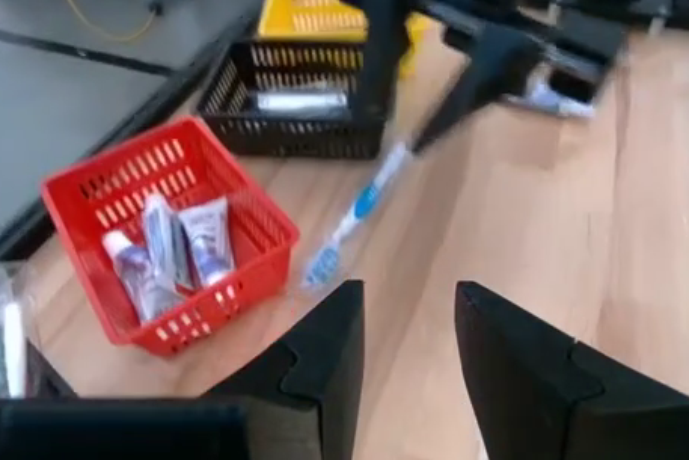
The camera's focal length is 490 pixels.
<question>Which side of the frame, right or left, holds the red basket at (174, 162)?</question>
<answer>Left.</answer>
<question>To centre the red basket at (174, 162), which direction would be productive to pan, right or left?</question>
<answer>Left.</answer>
